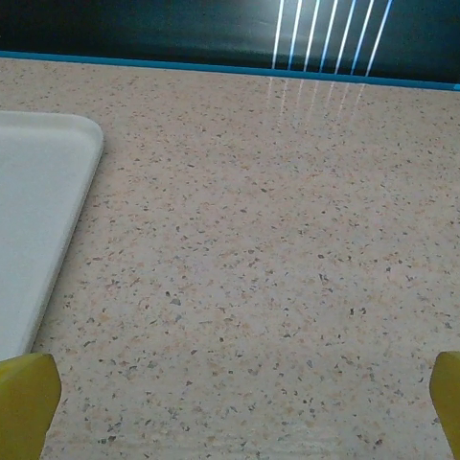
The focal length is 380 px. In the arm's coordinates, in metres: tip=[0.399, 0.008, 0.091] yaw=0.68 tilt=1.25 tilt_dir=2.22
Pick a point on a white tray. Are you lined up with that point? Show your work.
White tray: pixel (11, 172)
Where the gripper would land if it went straight down: below the image
Offset right in the image: about -0.150 m
Offset up in the image: about 0.169 m
Image right, in the arm's axes = (cos(yaw), sin(yaw)) = (cos(0.68), sin(0.68)) = (0.778, 0.629)
Image up, in the arm's axes = (-sin(yaw), cos(yaw)) = (-0.629, 0.778)
Move = offset right * image right + offset up * image up = -0.150 * (0.778, 0.629) + 0.169 * (-0.629, 0.778) = (-0.223, 0.037) m
New position = tip + move = (0.399, 0.008) + (-0.223, 0.037) = (0.176, 0.045) m
Length of the move = sqrt((-0.223)^2 + 0.037^2) = 0.226 m
Lined up (within 0.02 m)? 0.226 >= 0.02, so no
